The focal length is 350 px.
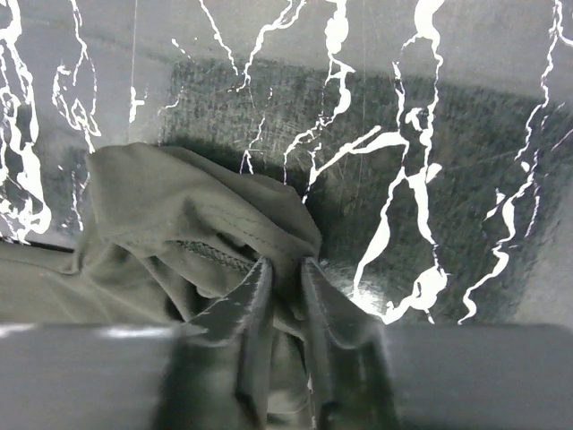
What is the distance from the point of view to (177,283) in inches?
6.53

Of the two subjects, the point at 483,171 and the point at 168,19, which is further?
the point at 168,19

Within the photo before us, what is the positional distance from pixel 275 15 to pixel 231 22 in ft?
0.07

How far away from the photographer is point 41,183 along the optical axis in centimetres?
19.9

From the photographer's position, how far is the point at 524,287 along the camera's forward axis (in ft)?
0.45

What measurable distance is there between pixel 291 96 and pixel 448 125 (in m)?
0.06

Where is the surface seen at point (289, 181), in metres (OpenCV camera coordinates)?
(0.000, -0.017, 0.156)

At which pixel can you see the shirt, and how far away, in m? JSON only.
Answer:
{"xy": [180, 206], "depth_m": 0.148}

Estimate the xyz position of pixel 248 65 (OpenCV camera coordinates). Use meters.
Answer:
(-0.018, -0.066, 0.150)

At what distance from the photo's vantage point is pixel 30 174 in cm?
20.0

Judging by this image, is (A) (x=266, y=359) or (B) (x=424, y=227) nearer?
(A) (x=266, y=359)

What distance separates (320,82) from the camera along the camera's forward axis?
143 millimetres

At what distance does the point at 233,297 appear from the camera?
0.10 meters

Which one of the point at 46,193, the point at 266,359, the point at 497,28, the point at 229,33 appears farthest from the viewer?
the point at 46,193

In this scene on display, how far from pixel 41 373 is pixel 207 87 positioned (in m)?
0.15

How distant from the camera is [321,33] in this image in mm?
138

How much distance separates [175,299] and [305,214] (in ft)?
0.25

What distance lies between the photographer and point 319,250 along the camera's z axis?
15.5 cm
